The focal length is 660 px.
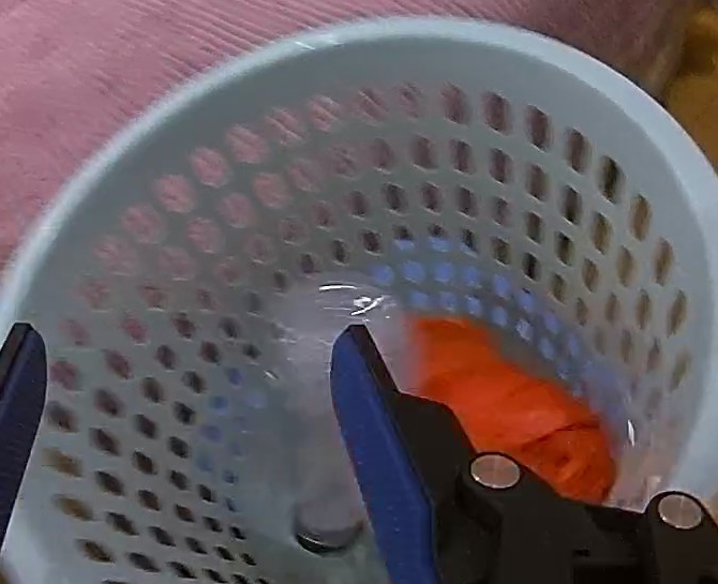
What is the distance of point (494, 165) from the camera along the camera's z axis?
0.970 feet

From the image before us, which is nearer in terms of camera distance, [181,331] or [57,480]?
[57,480]

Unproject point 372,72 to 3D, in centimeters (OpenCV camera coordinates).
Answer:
(0.8, -9.4, 27.5)

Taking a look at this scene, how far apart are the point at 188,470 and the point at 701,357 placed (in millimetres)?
225

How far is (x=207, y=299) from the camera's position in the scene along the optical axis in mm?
322

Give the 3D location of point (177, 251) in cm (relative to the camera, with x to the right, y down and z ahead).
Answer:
(-8.4, -1.8, 29.9)

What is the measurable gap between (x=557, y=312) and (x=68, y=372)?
234 millimetres

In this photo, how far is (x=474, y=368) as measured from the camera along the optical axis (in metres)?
0.299

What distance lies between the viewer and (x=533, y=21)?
1.843ft

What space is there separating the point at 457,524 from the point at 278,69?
9.24 inches

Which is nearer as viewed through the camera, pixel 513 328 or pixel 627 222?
pixel 627 222

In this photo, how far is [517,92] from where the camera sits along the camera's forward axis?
25.3cm

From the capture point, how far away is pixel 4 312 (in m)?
0.228

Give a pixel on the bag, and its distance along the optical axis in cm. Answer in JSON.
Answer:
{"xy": [507, 398], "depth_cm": 27.9}

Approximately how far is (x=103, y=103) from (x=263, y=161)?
370 millimetres

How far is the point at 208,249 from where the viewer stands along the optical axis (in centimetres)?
31.1

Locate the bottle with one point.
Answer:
(317, 345)

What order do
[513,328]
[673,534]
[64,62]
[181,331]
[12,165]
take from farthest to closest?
[64,62], [12,165], [513,328], [181,331], [673,534]

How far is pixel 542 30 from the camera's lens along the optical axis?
0.571m
